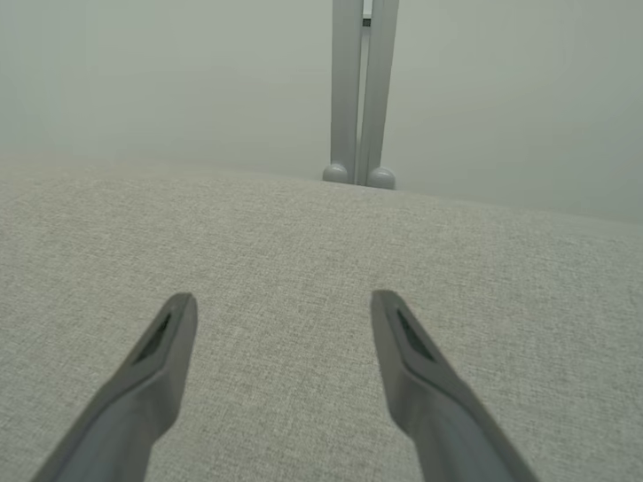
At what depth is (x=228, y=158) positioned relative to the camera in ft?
2.384

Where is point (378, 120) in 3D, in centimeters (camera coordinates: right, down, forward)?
(7.7, -16.5, 63.0)

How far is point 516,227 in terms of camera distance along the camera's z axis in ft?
1.041

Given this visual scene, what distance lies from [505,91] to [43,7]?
0.700 m

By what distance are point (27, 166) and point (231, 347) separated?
1.100 ft

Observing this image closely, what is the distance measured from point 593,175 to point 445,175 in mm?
175

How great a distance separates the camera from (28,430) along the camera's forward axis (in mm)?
172

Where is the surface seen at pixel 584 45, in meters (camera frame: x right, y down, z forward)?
(0.284, -0.211, 0.514)

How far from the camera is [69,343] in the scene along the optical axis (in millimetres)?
211

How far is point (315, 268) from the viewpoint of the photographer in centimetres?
26.5

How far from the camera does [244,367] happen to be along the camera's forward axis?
20.3cm

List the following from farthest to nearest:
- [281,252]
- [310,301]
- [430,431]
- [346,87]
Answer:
[346,87], [281,252], [310,301], [430,431]

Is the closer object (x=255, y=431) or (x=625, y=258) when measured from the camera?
(x=255, y=431)

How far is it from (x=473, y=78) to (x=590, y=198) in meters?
0.220

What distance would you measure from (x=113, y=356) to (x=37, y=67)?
29.70 inches

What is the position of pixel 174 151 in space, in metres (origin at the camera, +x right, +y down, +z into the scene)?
(-0.257, -0.156, 0.750)

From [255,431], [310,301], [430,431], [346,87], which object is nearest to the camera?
[430,431]

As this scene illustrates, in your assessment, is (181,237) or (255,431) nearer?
(255,431)

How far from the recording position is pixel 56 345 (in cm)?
20.9

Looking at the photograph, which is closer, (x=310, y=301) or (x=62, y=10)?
(x=310, y=301)

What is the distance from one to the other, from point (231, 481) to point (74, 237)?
213 millimetres

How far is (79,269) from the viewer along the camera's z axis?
25.9 centimetres

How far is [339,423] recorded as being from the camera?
181 mm
